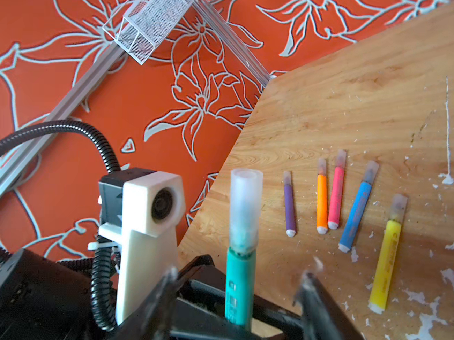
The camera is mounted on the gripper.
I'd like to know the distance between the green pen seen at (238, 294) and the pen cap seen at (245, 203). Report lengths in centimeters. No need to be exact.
4 cm
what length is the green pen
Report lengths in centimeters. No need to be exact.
8 cm
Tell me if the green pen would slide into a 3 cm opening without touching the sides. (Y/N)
Y
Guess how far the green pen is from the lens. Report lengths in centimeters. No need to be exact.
12 cm
